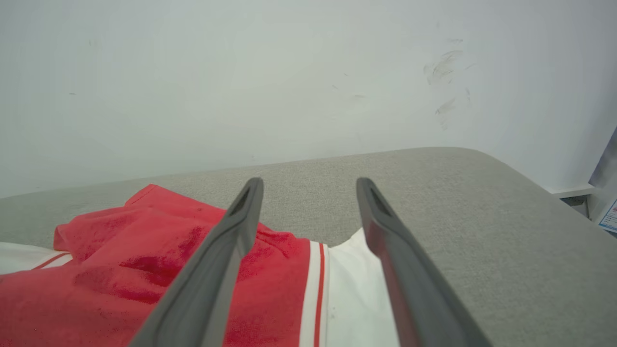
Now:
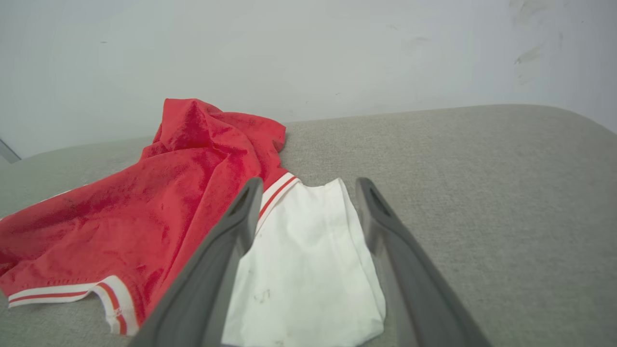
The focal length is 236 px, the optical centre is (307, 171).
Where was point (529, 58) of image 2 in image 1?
[446, 109]
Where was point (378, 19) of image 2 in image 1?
[322, 80]
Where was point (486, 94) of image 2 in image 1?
[417, 138]
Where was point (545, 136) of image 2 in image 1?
[451, 172]
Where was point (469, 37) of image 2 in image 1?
[396, 95]
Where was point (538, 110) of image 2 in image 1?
[451, 151]
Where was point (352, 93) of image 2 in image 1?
[305, 139]
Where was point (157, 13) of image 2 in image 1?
[127, 71]
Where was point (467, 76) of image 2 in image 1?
[399, 124]
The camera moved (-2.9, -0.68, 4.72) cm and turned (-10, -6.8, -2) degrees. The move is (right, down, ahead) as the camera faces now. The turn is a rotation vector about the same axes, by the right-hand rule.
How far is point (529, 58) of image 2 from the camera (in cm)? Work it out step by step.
Same point in image 1: (446, 109)
Lens distortion: too large to triangulate
Estimated depth ≈ 43.5 cm
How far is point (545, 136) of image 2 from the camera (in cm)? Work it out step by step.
Same point in image 1: (451, 172)
Lens distortion: too large to triangulate
Estimated depth ≈ 27.2 cm
